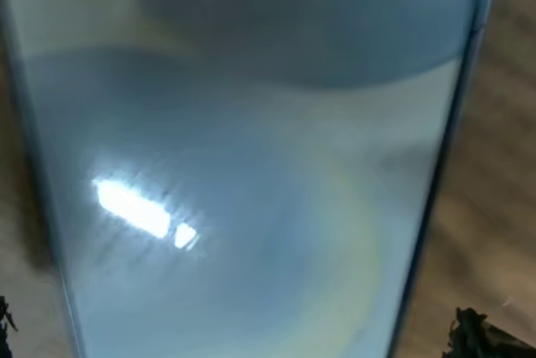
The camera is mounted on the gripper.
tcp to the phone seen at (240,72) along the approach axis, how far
~0.010 metres
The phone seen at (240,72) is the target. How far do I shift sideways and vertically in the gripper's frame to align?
0.002 metres to the right, 0.052 metres up
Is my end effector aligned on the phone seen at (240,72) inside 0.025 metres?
Nope
